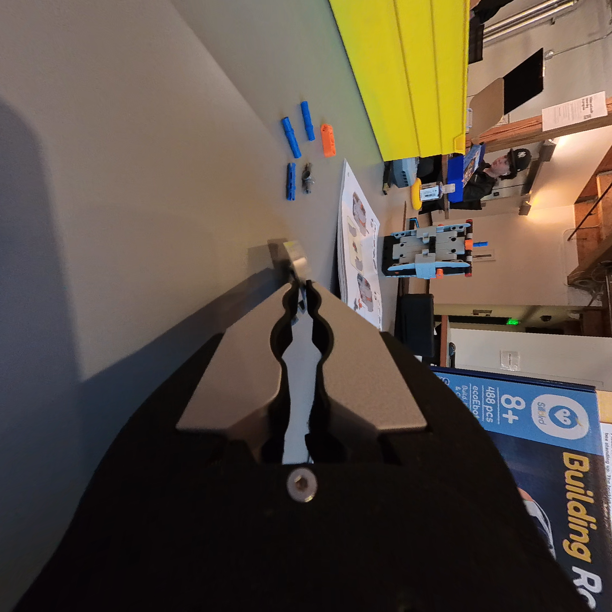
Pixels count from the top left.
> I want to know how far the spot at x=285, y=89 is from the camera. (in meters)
0.167 metres
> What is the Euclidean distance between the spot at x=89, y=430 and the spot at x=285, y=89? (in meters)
0.207 metres
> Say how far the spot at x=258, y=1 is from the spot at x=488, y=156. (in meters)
4.961 metres
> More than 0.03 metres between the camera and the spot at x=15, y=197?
Yes
